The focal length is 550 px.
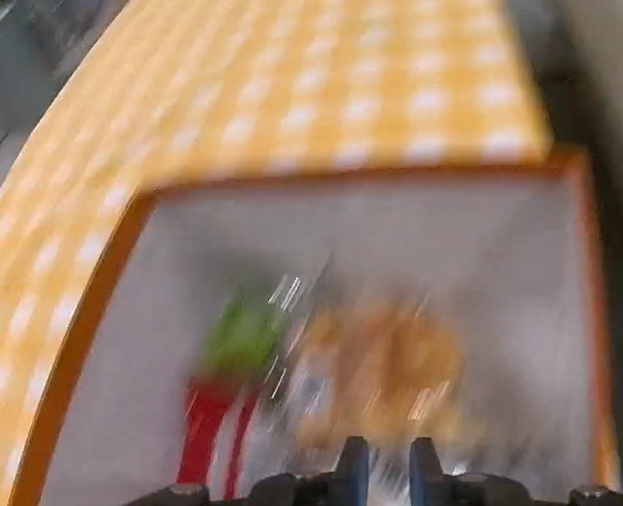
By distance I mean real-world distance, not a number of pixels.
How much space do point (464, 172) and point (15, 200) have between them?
0.506 metres

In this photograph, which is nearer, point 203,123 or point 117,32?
point 203,123

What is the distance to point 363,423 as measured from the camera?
0.210 m

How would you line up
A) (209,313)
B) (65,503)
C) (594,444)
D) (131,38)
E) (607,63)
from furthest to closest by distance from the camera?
(131,38) > (607,63) > (209,313) > (65,503) > (594,444)

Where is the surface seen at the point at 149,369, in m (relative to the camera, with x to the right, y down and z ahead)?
(-0.086, 0.059, 0.278)

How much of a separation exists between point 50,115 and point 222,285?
0.480 metres

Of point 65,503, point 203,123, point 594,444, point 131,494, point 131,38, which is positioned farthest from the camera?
point 131,38

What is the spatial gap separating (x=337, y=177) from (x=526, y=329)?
0.119 metres

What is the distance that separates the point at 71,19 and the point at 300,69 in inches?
87.74

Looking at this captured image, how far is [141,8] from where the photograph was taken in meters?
0.808

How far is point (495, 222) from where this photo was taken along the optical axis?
237 millimetres

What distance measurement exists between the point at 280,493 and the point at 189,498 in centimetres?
1.6

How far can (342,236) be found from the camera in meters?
0.270

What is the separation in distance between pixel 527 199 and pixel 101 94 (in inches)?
22.26

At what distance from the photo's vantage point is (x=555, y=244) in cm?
23.4

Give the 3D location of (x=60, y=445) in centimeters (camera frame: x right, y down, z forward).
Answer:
(-11.1, 7.8, 21.0)

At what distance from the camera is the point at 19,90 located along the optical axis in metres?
1.556

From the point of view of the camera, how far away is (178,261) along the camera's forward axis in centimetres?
30.7

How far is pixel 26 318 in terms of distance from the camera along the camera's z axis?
41.4 centimetres

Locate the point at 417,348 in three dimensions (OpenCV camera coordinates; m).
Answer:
(0.045, 0.040, 0.231)

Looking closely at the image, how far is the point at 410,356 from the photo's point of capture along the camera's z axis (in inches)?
8.99

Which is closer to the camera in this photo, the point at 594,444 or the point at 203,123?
the point at 594,444

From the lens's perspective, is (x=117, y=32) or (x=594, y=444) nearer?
(x=594, y=444)
